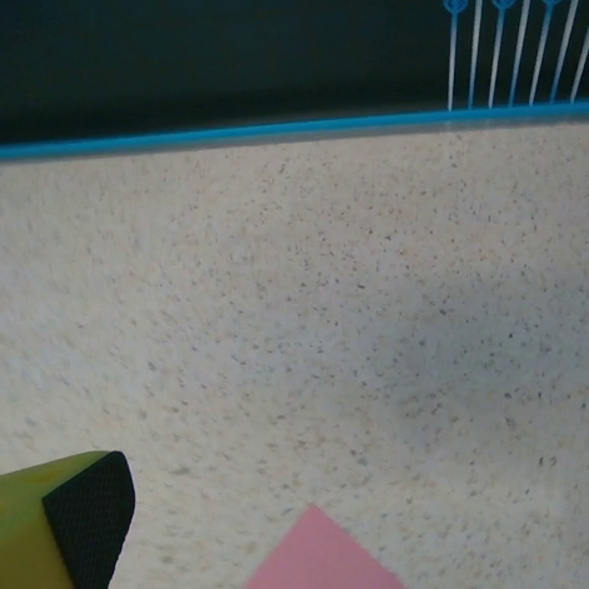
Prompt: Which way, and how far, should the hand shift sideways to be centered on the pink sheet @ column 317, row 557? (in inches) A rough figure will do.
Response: Maybe 1 in left.

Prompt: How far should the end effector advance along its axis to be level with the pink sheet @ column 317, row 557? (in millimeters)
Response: Around 89 mm forward.

